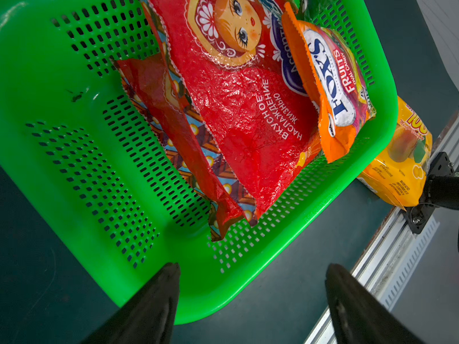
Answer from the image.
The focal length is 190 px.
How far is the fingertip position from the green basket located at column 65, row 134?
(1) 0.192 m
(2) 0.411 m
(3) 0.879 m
(1) 0.192 m
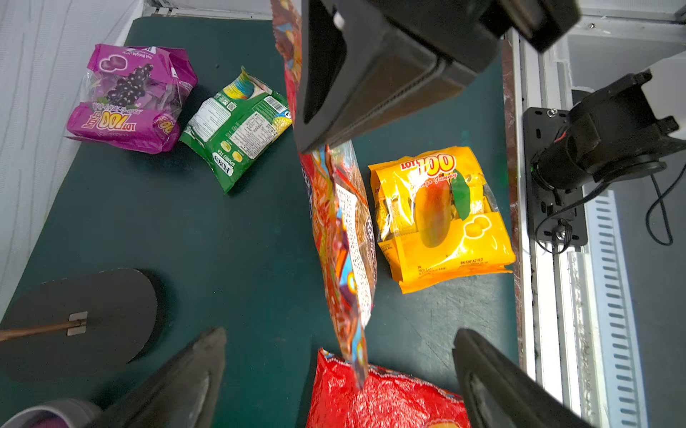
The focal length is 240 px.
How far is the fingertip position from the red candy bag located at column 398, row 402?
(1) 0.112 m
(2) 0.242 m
(2) 0.242 m
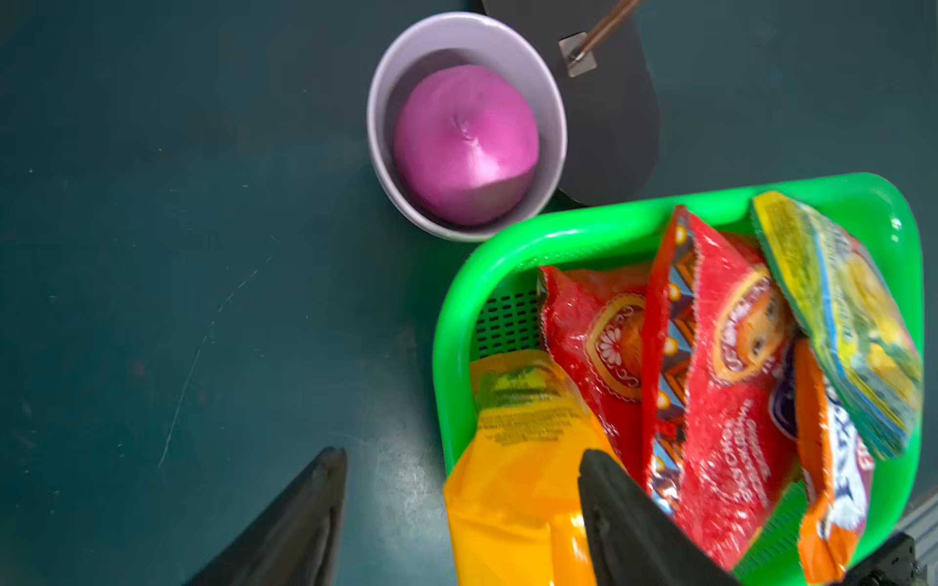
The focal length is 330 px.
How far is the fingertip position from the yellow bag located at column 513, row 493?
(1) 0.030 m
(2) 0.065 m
(1) 0.030 m
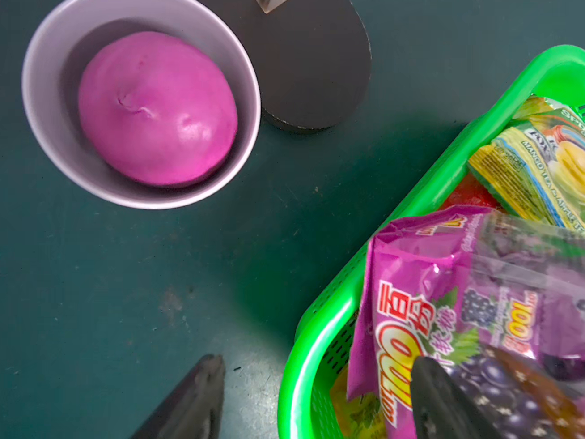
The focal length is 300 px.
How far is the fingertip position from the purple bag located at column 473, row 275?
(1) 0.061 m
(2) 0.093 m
(2) 0.093 m
